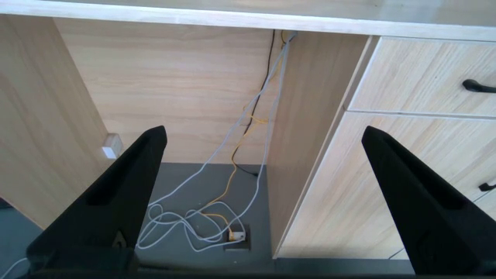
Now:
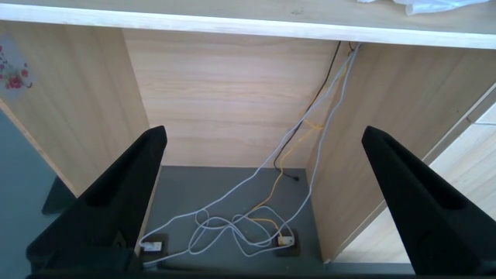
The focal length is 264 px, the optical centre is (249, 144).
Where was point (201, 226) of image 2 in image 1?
[153, 221]
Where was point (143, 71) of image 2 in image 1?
[86, 65]
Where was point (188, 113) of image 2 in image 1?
[138, 108]
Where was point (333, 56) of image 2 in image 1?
[270, 50]
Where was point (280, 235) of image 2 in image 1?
[229, 230]
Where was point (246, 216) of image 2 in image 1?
[200, 211]
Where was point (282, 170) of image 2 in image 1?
[242, 166]
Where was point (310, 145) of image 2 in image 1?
[266, 141]
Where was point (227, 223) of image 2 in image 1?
[179, 218]
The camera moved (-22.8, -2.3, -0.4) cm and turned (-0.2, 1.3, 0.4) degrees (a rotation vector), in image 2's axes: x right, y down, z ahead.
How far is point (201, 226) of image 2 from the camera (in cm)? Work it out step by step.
Same point in image 1: (153, 221)
Lens distortion: small
Corrected for the turn = (153, 221) rotated by (0.2, -1.3, -0.4) degrees = (147, 221)
Disparity in x = 147 - 201 = -54 px
Pixels from centre = 147 - 249 = -102 px
Depth = (focal length * move right - pixels from centre * move ahead) / disparity = (264 * (-22.8) - (-102) * (-0.4)) / (-54) = (-6019.2 - 40.8) / (-54) = -6060 / (-54) = 112.2 cm
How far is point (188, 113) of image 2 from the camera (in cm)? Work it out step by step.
Same point in image 1: (138, 108)
Lens distortion: small
Corrected for the turn = (138, 108) rotated by (0.2, -1.3, -0.4) degrees = (131, 108)
Disparity in x = 131 - 188 = -57 px
Pixels from centre = 131 - 249 = -118 px
Depth = (focal length * move right - pixels from centre * move ahead) / disparity = (264 * (-22.8) - (-118) * (-0.4)) / (-57) = (-6019.2 - 47.2) / (-57) = -6066.4 / (-57) = 106.4 cm
